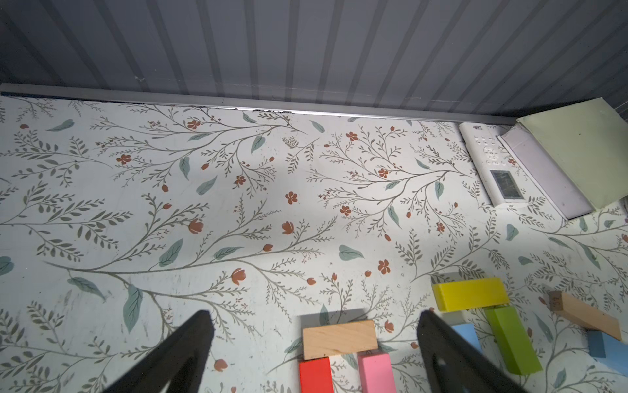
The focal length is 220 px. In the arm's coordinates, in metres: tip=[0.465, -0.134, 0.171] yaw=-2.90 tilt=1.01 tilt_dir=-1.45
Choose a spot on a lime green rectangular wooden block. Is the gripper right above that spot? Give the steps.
Lime green rectangular wooden block: at (517, 352)
Where the gripper would land: (286, 327)
Gap right in the picture ≈ 0.254 m
Gap up in the picture ≈ -0.022 m
Picture right, in the arm's axes = (cos(yaw), sin(yaw)) = (cos(-2.90), sin(-2.90)) = (-0.971, -0.239)
Picture up, in the arm's axes = (-sin(yaw), cos(yaw)) = (0.239, -0.971)
Move = gap right * picture right + gap up * picture up = 0.254 * (-0.971, -0.239) + (-0.022) * (0.239, -0.971) = (-0.252, -0.039) m
New position = tip + move = (0.465, -0.134) + (-0.252, -0.039) = (0.213, -0.173) m
Distance to move = sqrt((-0.252)^2 + (-0.039)^2) = 0.255 m
Lined up (within 0.02 m)? 0.255 >= 0.02, so no
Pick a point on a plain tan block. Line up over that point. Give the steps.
Plain tan block: at (330, 340)
Where the gripper would land: (286, 327)
Gap right in the picture ≈ 0.043 m
Gap up in the picture ≈ -0.011 m
Picture right, in the arm's axes = (cos(yaw), sin(yaw)) = (cos(-2.90), sin(-2.90)) = (-0.971, -0.239)
Picture up, in the arm's axes = (-sin(yaw), cos(yaw)) = (0.239, -0.971)
Move = gap right * picture right + gap up * picture up = 0.043 * (-0.971, -0.239) + (-0.011) * (0.239, -0.971) = (-0.044, 0.000) m
New position = tip + move = (0.465, -0.134) + (-0.044, 0.000) = (0.421, -0.134) m
Distance to move = sqrt((-0.044)^2 + 0.000^2) = 0.044 m
Lined up already (within 0.02 m)? 0.044 >= 0.02, so no
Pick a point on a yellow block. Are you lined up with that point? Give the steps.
Yellow block: at (461, 295)
Where the gripper would land: (286, 327)
Gap right in the picture ≈ 0.203 m
Gap up in the picture ≈ 0.031 m
Picture right, in the arm's axes = (cos(yaw), sin(yaw)) = (cos(-2.90), sin(-2.90)) = (-0.971, -0.239)
Picture up, in the arm's axes = (-sin(yaw), cos(yaw)) = (0.239, -0.971)
Move = gap right * picture right + gap up * picture up = 0.203 * (-0.971, -0.239) + 0.031 * (0.239, -0.971) = (-0.190, -0.079) m
New position = tip + move = (0.465, -0.134) + (-0.190, -0.079) = (0.275, -0.213) m
Distance to move = sqrt((-0.190)^2 + (-0.079)^2) = 0.206 m
Lined up (within 0.02 m)? 0.206 >= 0.02, so no
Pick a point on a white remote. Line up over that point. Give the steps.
White remote: at (489, 154)
Where the gripper would land: (286, 327)
Gap right in the picture ≈ 0.323 m
Gap up in the picture ≈ 0.238 m
Picture right, in the arm's axes = (cos(yaw), sin(yaw)) = (cos(-2.90), sin(-2.90)) = (-0.971, -0.239)
Picture up, in the arm's axes = (-sin(yaw), cos(yaw)) = (0.239, -0.971)
Move = gap right * picture right + gap up * picture up = 0.323 * (-0.971, -0.239) + 0.238 * (0.239, -0.971) = (-0.257, -0.308) m
New position = tip + move = (0.465, -0.134) + (-0.257, -0.308) = (0.208, -0.442) m
Distance to move = sqrt((-0.257)^2 + (-0.308)^2) = 0.401 m
Lined up already (within 0.02 m)? 0.401 >= 0.02, so no
